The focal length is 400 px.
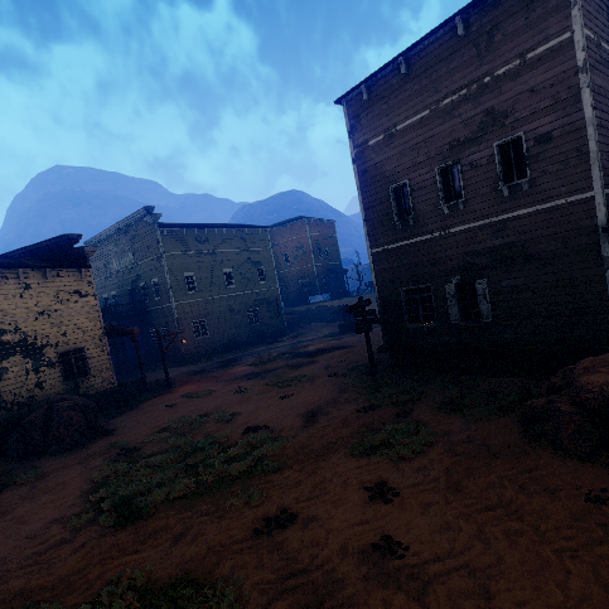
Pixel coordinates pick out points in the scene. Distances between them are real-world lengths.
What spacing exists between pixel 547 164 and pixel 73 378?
21.3m

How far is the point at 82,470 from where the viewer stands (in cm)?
1168

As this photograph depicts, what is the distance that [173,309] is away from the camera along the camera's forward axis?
106ft

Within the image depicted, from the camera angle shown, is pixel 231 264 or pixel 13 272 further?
pixel 231 264

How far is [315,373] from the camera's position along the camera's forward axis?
62.6 feet

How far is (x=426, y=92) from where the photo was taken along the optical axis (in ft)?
44.7

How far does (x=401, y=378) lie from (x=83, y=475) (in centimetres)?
1067

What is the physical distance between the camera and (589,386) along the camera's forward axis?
7.33 meters

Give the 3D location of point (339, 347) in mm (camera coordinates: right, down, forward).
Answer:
(2300, 2849, 26072)

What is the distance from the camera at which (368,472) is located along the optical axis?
26.3 ft

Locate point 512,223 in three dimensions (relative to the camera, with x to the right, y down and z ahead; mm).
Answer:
(6207, -2374, 12090)

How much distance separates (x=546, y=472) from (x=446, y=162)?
1006 cm

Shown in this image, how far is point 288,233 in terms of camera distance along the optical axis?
5438 cm

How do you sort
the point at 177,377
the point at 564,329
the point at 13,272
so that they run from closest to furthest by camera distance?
the point at 564,329 < the point at 13,272 < the point at 177,377

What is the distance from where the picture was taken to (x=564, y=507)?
18.9 ft

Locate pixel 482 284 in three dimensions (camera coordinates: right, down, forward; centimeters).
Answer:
(575, -62, 1302)

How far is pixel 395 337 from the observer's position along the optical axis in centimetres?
1621

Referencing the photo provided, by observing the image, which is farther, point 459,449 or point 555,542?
point 459,449

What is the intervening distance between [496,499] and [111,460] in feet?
33.9

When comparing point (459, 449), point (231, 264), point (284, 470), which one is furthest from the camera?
point (231, 264)

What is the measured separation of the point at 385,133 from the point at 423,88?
6.28 ft

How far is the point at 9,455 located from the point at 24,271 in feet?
24.8
